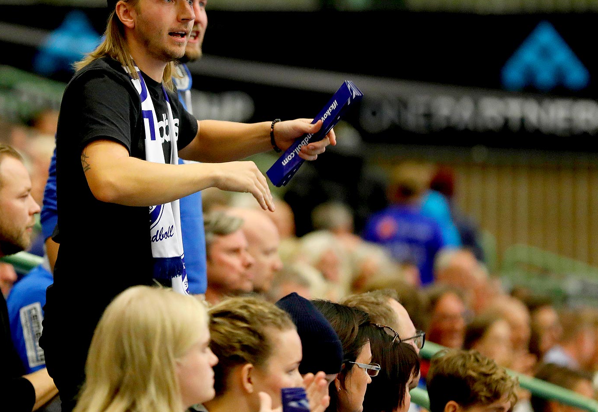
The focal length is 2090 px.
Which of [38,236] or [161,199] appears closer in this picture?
[161,199]

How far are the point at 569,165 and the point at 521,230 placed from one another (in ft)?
4.75

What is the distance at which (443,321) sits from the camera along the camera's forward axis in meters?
11.4

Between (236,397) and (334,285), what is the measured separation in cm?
751

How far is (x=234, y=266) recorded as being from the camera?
8816mm

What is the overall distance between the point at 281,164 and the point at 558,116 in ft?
53.4

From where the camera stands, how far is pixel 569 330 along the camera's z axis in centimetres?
1550

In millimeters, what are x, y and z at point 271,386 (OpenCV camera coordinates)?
(-67, 433, 5039)

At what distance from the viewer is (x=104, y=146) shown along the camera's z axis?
4.96 metres

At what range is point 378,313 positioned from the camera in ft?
22.6

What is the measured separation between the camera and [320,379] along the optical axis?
17.0 ft

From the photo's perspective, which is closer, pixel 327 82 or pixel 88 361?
pixel 88 361

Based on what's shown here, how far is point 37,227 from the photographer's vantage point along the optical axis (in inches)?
363

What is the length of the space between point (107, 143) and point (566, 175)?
745 inches

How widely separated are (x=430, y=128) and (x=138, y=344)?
17.9 meters

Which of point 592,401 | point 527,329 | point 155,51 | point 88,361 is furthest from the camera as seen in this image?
point 527,329

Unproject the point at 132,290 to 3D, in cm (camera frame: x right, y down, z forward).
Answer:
(-37, 19, 466)

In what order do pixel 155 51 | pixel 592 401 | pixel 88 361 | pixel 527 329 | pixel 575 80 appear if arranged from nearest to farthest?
pixel 88 361, pixel 155 51, pixel 592 401, pixel 527 329, pixel 575 80

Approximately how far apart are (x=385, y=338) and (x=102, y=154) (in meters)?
1.72

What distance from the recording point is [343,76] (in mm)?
21692

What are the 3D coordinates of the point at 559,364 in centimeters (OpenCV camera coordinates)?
(142, 86, 1143)

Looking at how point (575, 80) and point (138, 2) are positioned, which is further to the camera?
point (575, 80)

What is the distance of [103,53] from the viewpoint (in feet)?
18.2
